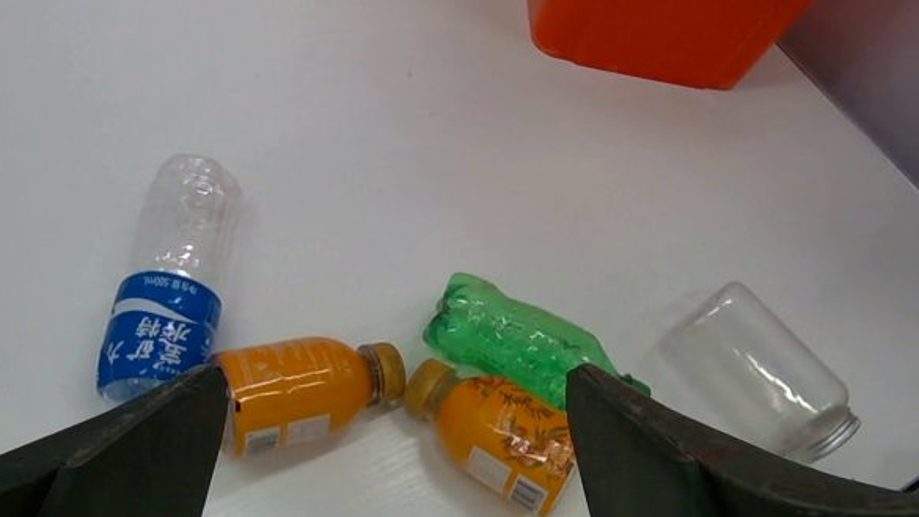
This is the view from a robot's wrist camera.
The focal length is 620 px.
Would shifting the blue label near column 162, row 321 to the right, in the camera's view, reduce its clearance from the green bottle near column 498, row 335?
1) yes
2) no
1
If the blue label near column 162, row 321 were knocked directly away from the green bottle near column 498, row 335, would it slide toward the right or left edge of the picture?
1) left
2) right
1
Suppose the image were accidentally flipped left-to-right. On which side of centre would the orange bottle near column 299, row 390 then be, left or right?
1) left
2) right
2
